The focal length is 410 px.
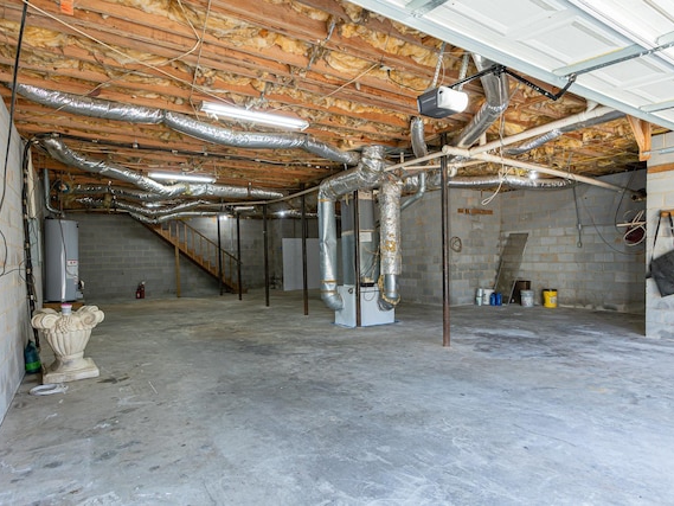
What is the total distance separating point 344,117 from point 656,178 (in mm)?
3662

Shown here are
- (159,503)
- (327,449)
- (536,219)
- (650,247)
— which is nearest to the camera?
(159,503)

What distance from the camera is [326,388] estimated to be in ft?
10.5

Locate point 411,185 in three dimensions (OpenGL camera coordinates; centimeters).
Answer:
(109, 98, -601)

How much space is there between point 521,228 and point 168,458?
7.68m

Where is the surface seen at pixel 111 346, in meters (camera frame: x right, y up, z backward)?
(-2.63, -1.10, -4.92)

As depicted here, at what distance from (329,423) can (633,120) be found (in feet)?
13.2

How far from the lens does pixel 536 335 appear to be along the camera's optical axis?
4.94m

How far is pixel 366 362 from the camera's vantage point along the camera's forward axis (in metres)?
3.92

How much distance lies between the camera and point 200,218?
11.8 meters

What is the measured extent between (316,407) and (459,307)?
5.34m

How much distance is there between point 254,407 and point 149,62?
253 cm

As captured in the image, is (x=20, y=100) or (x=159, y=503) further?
(x=20, y=100)

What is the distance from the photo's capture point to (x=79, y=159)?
4.97 meters

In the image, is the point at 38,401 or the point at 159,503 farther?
the point at 38,401

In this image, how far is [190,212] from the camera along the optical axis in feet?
32.3

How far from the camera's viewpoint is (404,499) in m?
1.73

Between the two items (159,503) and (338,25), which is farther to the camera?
(338,25)

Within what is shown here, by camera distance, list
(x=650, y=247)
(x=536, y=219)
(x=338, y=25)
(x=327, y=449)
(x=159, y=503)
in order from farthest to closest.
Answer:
1. (x=536, y=219)
2. (x=650, y=247)
3. (x=338, y=25)
4. (x=327, y=449)
5. (x=159, y=503)

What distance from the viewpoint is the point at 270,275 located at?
1261cm

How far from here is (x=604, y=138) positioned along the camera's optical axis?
4801 mm

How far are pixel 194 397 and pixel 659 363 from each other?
398cm

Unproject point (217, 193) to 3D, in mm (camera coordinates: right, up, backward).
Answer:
(-2091, 1036, -7315)
